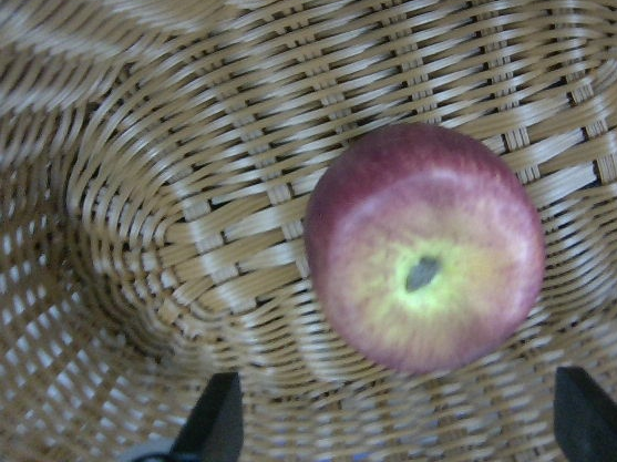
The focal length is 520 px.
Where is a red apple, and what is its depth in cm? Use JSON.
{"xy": [424, 235], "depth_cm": 14.0}
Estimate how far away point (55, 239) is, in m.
0.201
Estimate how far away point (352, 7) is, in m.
0.185
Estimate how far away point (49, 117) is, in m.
0.177
